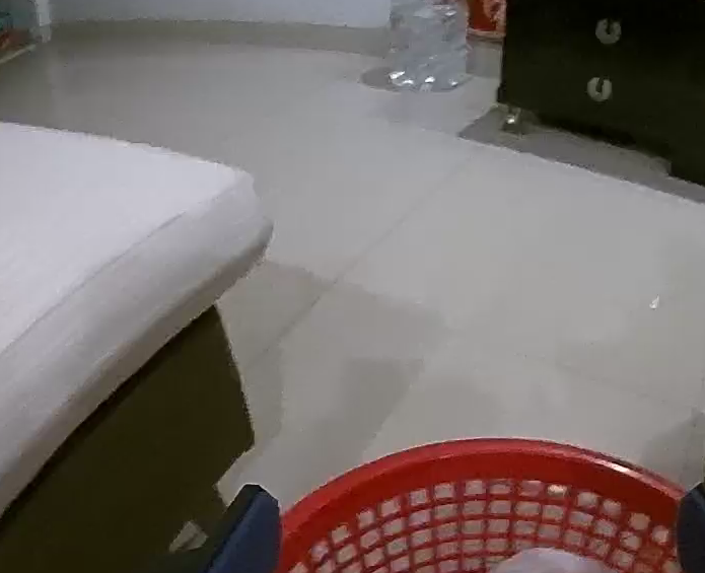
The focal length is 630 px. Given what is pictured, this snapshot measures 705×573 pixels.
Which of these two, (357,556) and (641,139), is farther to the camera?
(641,139)

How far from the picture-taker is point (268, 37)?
2.290m

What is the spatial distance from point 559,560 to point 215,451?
0.354 m

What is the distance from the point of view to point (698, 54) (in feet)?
3.737

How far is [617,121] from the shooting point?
131.4cm

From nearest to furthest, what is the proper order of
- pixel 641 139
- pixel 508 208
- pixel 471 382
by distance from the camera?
1. pixel 471 382
2. pixel 508 208
3. pixel 641 139

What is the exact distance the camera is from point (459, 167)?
134.8 cm

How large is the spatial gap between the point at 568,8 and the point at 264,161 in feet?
2.532

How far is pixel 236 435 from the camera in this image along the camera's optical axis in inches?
22.23

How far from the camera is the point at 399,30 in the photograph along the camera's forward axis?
1731mm

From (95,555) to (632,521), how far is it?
1.246 feet

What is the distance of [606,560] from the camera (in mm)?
251

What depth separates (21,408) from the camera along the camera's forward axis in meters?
0.308

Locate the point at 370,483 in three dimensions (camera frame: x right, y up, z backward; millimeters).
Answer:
(6, -81, -251)

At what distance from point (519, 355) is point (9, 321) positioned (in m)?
0.712

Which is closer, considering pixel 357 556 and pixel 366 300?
pixel 357 556

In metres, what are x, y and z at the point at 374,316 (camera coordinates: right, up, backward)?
(0.034, -0.047, -0.965)
